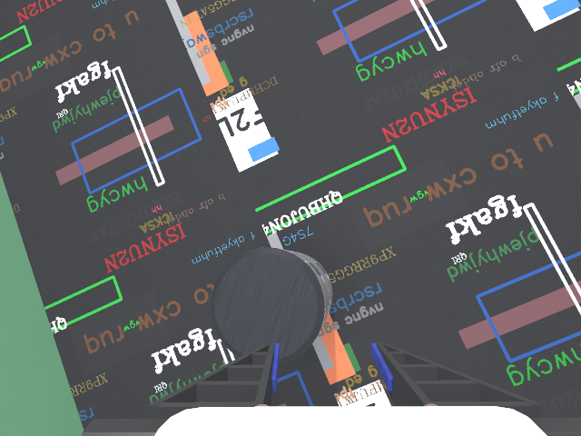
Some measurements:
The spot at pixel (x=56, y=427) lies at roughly 69.9 cm from the camera.
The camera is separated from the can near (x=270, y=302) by 25.8 cm.
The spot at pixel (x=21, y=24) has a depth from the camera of 44.0 cm.
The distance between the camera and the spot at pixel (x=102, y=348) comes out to 38.7 cm.
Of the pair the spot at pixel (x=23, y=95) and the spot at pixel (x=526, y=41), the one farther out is the spot at pixel (x=23, y=95).
